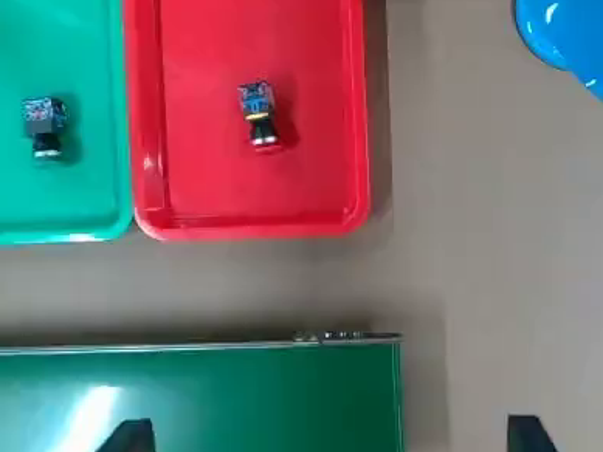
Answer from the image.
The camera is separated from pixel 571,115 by 0.618 metres.
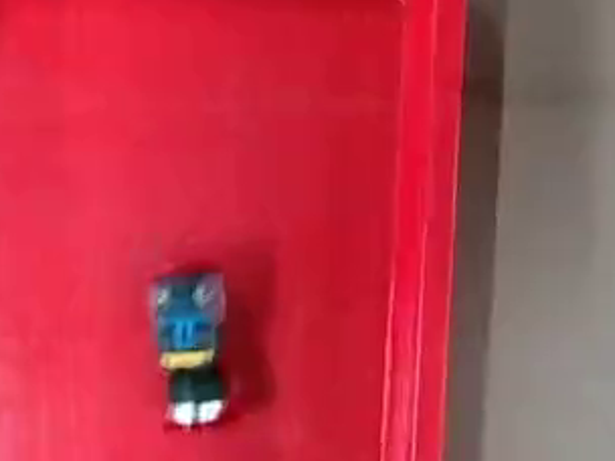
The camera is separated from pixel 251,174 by 0.385 metres.
